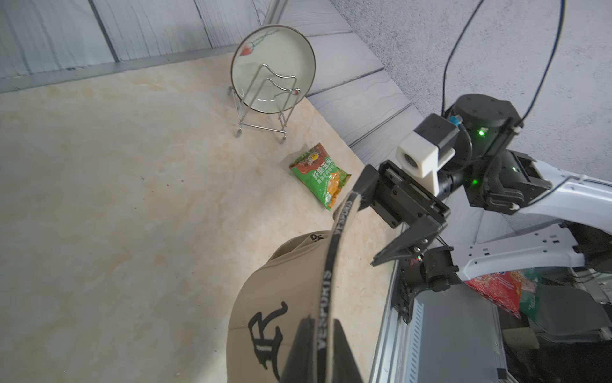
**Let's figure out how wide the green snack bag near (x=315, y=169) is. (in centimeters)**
8.9cm or so.

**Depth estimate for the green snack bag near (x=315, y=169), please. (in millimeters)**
The camera is 506mm from the green snack bag near (x=315, y=169).

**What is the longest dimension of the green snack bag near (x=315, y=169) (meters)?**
around 0.128m

